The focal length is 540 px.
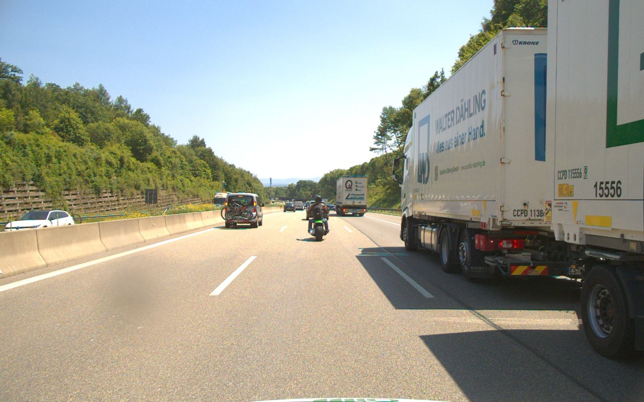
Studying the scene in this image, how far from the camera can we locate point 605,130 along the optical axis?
5428mm

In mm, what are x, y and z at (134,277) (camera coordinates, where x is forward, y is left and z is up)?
(10677, 3795, -1493)

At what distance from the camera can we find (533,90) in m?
7.60

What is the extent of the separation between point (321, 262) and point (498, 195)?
5739mm

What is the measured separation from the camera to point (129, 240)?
17.4 m

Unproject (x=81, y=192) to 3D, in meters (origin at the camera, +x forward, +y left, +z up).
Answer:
(68.36, 30.99, 0.69)

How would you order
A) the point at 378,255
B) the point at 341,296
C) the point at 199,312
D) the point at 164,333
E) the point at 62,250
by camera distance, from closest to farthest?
1. the point at 164,333
2. the point at 199,312
3. the point at 341,296
4. the point at 62,250
5. the point at 378,255

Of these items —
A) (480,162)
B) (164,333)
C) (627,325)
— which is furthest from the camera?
(480,162)

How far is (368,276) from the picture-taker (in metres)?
11.0

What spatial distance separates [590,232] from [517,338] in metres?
1.39

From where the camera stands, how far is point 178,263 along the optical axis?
12788mm

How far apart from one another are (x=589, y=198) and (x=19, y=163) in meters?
60.0

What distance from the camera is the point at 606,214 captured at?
5398 mm

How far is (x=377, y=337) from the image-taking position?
608cm

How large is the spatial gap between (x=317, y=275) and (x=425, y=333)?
15.9 feet

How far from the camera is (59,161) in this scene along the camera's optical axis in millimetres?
63322

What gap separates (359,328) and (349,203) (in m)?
48.3

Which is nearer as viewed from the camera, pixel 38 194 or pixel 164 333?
pixel 164 333

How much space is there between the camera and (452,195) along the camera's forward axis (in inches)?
438

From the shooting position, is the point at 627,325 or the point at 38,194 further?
the point at 38,194

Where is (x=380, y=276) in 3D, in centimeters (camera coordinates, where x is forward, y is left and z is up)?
(1086, -107, -151)

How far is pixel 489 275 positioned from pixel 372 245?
9.53 m

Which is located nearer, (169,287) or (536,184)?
(536,184)
